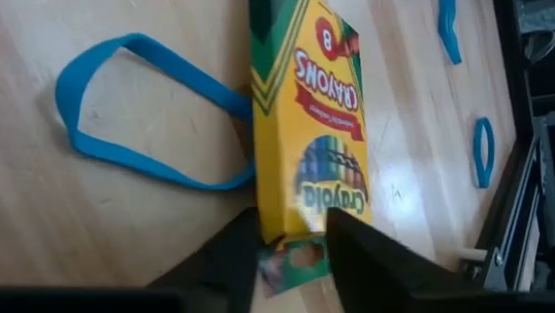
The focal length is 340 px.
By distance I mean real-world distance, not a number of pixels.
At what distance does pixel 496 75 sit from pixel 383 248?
0.505 m

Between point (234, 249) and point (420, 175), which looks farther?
point (420, 175)

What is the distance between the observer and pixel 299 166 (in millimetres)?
100

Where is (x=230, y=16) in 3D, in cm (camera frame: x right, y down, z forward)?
(-1.5, -4.5, 10.8)

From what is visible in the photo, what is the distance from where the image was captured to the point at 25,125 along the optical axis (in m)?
0.064

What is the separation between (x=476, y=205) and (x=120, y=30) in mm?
357

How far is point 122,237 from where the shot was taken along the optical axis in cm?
7.6

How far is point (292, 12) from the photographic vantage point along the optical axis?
10.9cm

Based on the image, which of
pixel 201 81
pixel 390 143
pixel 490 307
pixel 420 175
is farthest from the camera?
pixel 420 175

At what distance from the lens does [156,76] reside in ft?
0.283

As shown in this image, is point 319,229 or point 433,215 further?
point 433,215

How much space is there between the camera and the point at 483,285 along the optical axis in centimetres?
24.8

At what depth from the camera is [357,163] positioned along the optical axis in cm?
12.9

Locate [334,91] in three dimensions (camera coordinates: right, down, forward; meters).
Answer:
(0.020, -0.023, 0.123)

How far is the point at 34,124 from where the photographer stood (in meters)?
0.065

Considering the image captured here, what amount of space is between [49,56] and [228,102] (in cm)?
4.8

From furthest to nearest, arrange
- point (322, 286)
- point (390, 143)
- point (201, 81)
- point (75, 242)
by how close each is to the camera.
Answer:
point (390, 143) → point (322, 286) → point (201, 81) → point (75, 242)

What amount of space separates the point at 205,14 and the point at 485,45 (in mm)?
438

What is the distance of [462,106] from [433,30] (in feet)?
0.303

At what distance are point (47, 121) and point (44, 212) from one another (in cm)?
1.9

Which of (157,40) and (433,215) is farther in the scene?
(433,215)

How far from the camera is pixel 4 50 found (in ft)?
0.204

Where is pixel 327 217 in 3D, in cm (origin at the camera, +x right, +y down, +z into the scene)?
(1.5, 1.8, 10.2)
